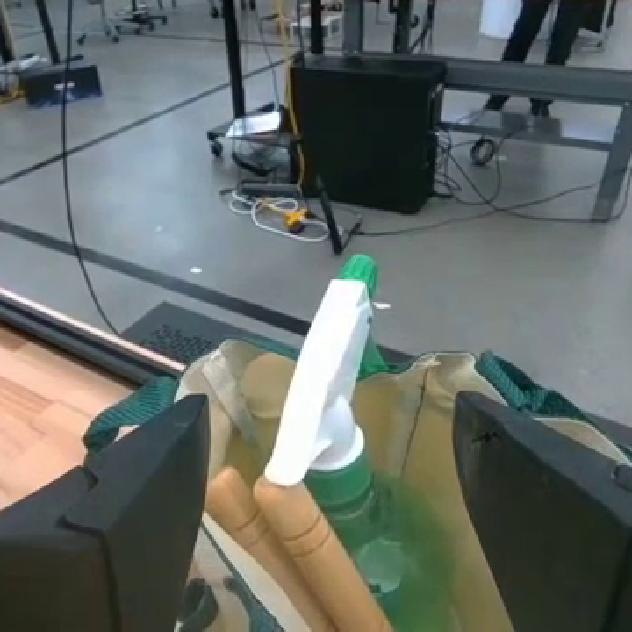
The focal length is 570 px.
What translation, sideways and vertical only, points the jaws at the wooden handle @ (288, 506)? Report lengths in inches. Return JSON. Count right and up as positive.
=> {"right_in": -0.3, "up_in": -2.4}
What's the approach-axis offset to the wooden handle @ (288, 506) from the fingertips? Report lengths in inches. Return JSON.
=> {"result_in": 1.9}
